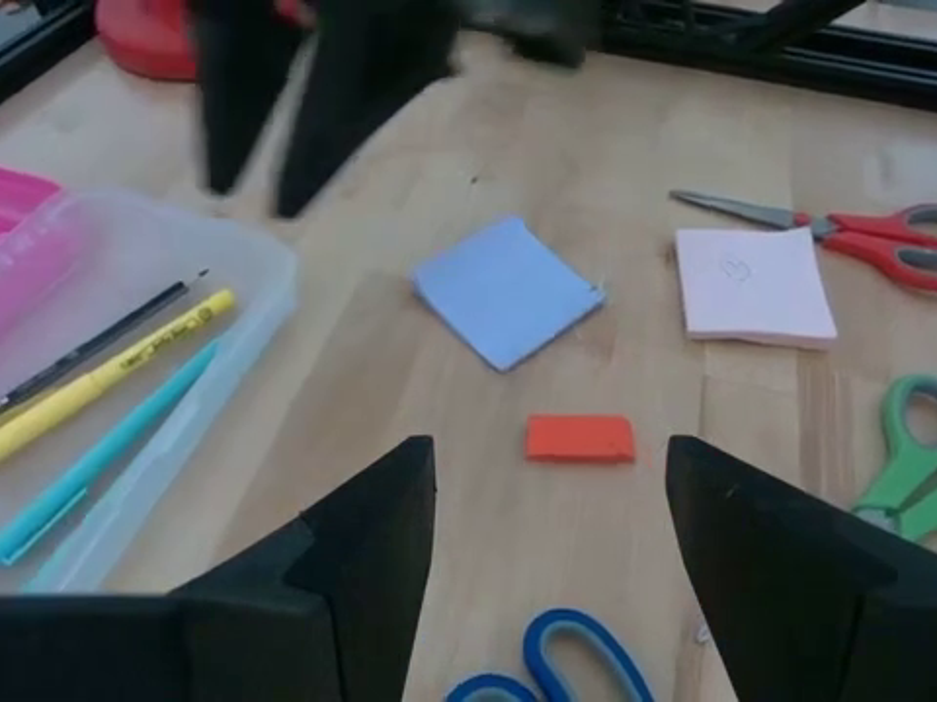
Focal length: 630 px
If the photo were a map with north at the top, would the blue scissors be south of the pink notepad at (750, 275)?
yes
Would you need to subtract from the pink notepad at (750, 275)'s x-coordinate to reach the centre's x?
yes
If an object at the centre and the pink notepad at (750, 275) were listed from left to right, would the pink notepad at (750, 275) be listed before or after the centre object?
after
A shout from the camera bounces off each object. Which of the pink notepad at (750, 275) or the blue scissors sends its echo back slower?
the pink notepad
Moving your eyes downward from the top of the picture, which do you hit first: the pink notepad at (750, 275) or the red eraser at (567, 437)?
the pink notepad
